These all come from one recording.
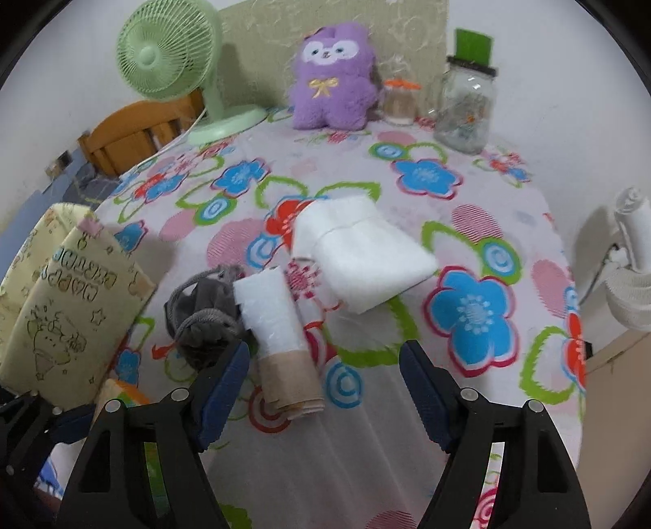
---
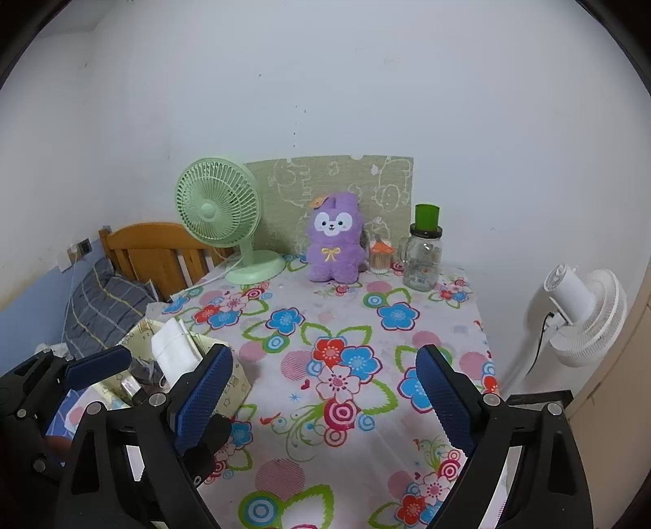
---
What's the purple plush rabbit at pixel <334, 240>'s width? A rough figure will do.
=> 12 cm.
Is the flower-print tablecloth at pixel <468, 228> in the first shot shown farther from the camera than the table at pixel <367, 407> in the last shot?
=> No.
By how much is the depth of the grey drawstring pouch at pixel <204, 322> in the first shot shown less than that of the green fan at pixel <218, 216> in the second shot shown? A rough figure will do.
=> 36 cm.
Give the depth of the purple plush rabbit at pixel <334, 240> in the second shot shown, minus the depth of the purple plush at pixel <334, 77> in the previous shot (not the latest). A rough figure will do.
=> 29 cm.
